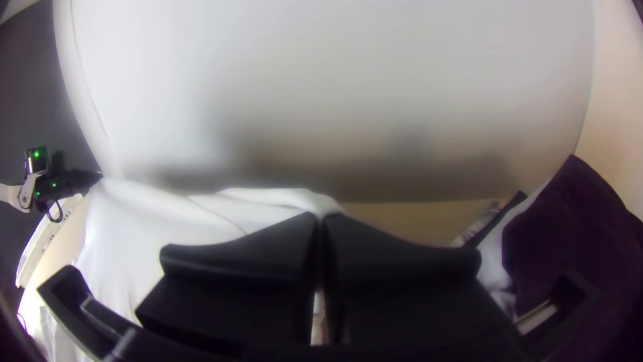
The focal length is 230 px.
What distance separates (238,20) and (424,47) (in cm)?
26.4

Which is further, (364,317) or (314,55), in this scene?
(314,55)

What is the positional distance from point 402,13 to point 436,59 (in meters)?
0.088

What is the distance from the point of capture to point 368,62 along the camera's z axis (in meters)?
0.303

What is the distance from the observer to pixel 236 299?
0.035 meters

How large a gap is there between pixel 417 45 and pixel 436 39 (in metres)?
0.031

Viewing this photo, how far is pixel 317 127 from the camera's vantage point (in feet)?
1.243

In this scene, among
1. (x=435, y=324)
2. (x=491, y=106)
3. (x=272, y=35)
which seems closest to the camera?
(x=435, y=324)

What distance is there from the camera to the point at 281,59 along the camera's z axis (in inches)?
12.03

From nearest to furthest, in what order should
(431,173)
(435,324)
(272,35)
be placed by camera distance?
(435,324)
(272,35)
(431,173)

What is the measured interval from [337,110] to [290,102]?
2.94 inches

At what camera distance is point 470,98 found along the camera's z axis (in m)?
0.325

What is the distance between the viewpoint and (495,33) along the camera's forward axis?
0.241m

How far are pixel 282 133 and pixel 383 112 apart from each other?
0.171 m

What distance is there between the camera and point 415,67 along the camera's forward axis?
30.1cm

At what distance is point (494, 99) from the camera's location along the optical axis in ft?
1.053

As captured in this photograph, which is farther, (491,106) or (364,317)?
(491,106)

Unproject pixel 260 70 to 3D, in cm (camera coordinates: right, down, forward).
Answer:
(-9.2, -12.3, 31.6)

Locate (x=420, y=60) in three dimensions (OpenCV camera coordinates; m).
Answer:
(0.143, -0.135, 0.294)

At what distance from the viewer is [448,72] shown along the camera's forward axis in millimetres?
299

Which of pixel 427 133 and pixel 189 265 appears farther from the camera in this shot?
pixel 427 133

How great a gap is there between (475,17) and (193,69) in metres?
0.440

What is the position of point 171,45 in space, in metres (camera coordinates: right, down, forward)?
(-0.244, -0.174, 0.283)
